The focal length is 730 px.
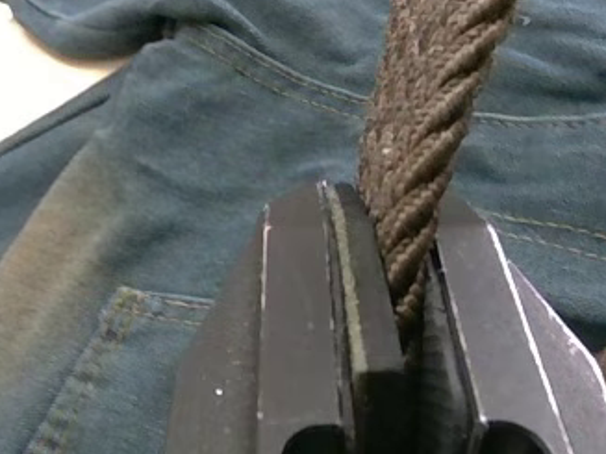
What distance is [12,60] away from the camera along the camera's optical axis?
0.426 metres

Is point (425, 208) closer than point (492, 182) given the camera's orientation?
Yes

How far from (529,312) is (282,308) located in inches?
0.88

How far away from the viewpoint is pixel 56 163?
0.320 metres

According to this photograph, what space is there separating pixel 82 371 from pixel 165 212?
62mm

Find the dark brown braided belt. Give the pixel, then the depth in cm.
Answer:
(464, 0), 7.6 cm

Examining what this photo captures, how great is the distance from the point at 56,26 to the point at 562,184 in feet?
0.981

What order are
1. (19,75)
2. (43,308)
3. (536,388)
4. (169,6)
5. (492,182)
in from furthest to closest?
(19,75) → (169,6) → (43,308) → (492,182) → (536,388)

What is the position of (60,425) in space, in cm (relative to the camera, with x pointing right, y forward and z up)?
(-7.2, 22.0, -5.9)

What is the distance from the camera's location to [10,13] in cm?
46.6

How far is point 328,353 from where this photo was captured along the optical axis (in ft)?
0.208

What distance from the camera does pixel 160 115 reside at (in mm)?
281

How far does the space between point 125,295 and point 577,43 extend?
16.6 centimetres

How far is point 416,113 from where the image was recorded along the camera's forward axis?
0.076 meters

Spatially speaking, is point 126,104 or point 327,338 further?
point 126,104

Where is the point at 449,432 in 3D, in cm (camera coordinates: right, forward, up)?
(1.2, 6.3, -1.7)

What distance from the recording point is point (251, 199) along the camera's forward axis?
0.828 ft

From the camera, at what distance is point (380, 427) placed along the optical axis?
0.065 meters
